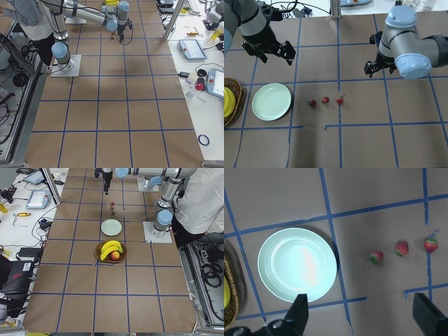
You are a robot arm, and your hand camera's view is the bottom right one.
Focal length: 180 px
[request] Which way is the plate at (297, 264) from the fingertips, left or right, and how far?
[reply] left 14.8 cm
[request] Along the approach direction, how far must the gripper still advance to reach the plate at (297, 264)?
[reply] approx. 29.3 cm
